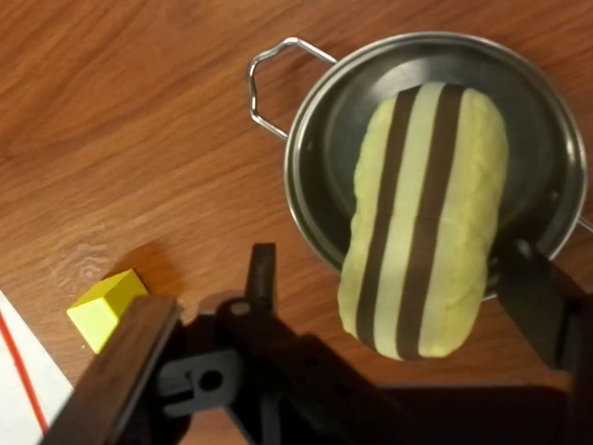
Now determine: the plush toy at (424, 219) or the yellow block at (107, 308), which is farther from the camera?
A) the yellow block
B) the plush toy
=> A
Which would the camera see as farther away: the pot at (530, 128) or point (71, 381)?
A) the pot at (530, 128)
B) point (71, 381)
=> B
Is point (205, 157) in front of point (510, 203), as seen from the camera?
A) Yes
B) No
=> B
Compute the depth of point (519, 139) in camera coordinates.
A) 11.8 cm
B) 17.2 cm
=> B
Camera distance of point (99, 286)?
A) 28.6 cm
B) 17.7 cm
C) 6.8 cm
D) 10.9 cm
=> A
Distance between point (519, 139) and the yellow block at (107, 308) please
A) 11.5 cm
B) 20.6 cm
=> B
